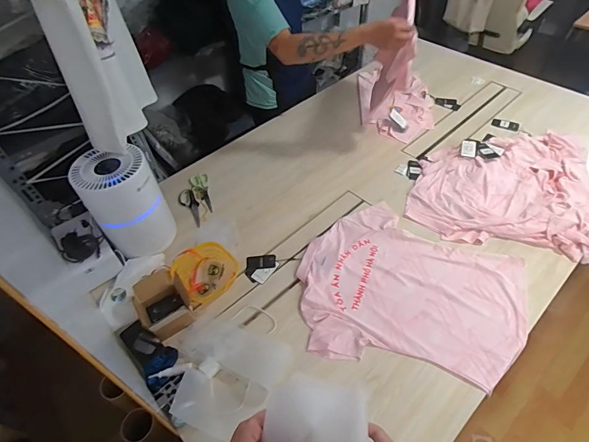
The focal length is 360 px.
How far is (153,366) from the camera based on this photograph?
895 mm

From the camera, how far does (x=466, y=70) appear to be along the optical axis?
5.990 ft

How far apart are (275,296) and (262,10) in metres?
0.902

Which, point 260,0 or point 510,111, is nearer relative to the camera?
point 260,0

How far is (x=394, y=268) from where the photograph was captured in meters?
1.056

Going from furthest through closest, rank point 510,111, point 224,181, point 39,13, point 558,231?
point 510,111, point 224,181, point 558,231, point 39,13

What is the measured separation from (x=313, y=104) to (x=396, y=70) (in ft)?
1.798

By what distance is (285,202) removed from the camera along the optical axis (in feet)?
4.111

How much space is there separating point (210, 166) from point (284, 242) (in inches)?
18.16

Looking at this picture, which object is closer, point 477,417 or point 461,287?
point 461,287

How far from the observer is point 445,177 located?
50.44 inches

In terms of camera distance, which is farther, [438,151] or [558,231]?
[438,151]

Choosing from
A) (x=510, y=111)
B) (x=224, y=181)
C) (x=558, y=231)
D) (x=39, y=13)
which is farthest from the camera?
(x=510, y=111)

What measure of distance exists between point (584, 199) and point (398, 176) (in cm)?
58.7

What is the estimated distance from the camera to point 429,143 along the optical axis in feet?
4.779

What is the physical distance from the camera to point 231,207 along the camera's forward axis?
1.259 meters

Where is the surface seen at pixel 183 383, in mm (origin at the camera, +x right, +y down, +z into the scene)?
(-260, 380, 843)

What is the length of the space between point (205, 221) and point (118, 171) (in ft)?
1.163

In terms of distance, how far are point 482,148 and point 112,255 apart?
4.299ft

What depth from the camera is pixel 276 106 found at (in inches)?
60.63

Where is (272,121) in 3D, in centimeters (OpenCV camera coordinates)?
(-9.5, -43.2, 156.9)

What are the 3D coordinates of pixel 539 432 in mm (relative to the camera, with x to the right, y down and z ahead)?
(944, 813, 1389)

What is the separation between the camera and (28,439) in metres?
1.495
